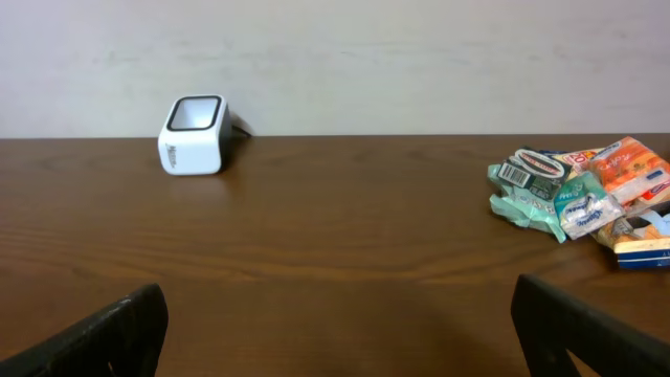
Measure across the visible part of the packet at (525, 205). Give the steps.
Physical size ≈ 3.9 cm
Edge pixels: (513, 222), (533, 195)
Size in the image = √((533 - 513)² + (222 - 195)²) = 34 px
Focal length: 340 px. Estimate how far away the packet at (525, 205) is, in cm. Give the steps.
Distance = focal length · physical size / size in the image = 340 · 3.9 / 34 = 39.0 cm
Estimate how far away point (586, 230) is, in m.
0.351
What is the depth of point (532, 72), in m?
0.560
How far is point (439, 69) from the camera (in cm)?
55.8
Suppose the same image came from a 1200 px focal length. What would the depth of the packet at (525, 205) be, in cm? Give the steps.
Distance = focal length · physical size / size in the image = 1200 · 3.9 / 34 = 137.6 cm
